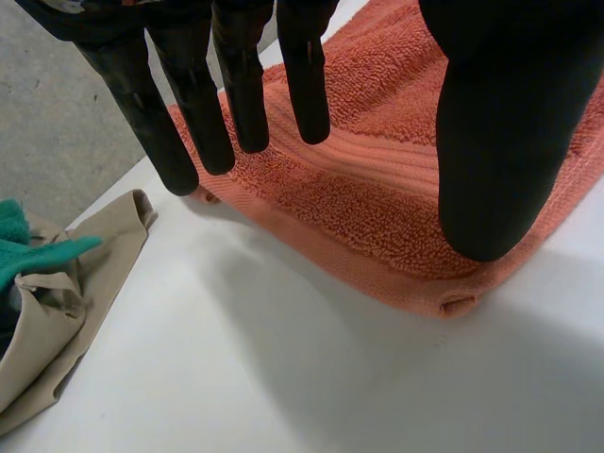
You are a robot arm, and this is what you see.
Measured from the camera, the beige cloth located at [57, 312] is 21.6 cm away.
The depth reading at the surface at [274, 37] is 60.8 cm.
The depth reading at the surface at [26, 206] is 49.9 cm.
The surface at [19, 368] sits 18.4 cm from the camera.
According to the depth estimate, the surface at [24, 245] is 28.5 cm from the camera.
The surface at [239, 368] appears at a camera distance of 14.2 cm.
